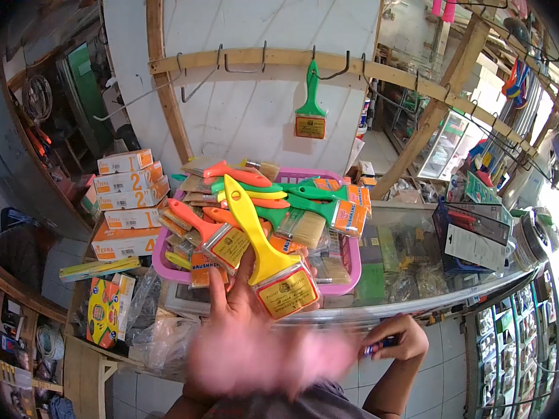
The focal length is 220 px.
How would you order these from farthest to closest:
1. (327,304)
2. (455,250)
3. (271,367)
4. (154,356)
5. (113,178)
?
(327,304) → (113,178) → (455,250) → (154,356) → (271,367)

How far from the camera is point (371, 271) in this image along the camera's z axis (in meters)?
0.663

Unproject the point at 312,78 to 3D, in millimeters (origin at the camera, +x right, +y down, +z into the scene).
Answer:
(70, -275, 387)

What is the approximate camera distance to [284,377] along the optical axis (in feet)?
0.664

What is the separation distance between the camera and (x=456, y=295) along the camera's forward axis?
1.469 feet

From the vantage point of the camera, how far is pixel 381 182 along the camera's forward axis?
72.0cm

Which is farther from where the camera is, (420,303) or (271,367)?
(420,303)

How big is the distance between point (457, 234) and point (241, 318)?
61.0 centimetres

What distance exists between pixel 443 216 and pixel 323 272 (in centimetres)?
49.7

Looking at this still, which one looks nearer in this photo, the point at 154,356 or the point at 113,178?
the point at 154,356

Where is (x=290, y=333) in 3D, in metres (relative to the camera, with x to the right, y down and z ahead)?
(0.014, 0.151, 0.231)

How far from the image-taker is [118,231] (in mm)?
539

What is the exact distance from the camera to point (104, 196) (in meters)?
0.521

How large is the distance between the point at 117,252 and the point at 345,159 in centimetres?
74.6

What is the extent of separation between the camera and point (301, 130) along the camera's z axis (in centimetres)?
49.6

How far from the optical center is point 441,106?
39.9 cm

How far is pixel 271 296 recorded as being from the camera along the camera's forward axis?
0.254 metres

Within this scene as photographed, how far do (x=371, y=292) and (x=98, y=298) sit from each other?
840 millimetres

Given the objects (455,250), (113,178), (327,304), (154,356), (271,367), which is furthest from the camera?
(327,304)

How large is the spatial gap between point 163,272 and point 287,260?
0.855 feet

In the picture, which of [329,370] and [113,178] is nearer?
[329,370]

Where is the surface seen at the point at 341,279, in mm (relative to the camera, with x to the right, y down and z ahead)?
(109, 123, 354)

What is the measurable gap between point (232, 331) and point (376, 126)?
354.6 centimetres
